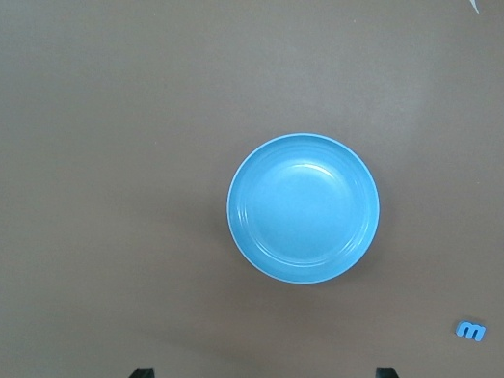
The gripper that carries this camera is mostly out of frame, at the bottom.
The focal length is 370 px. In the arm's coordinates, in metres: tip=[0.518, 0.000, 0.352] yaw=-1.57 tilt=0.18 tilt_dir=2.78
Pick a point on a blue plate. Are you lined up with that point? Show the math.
Blue plate: at (303, 202)
Spot straight below the gripper: (299, 215)
Offset right in the image ≈ 0.005 m
Offset up in the image ≈ 0.018 m
Image right, in the arm's axes = (cos(yaw), sin(yaw)) = (cos(-1.57), sin(-1.57)) = (0.001, -1.000)
Image up, in the arm's axes = (-sin(yaw), cos(yaw)) = (1.000, 0.001)
Move = offset right × image right + offset up × image up = 0.005 × (0.001, -1.000) + 0.018 × (1.000, 0.001) = (0.018, -0.005) m
Goal = tip + move = (0.518, 0.000) + (0.018, -0.005) = (0.536, -0.005) m
Distance to move = √(0.018² + (-0.005)²) = 0.019 m
Lined up (within 0.02 m)? 0.019 < 0.02, so yes
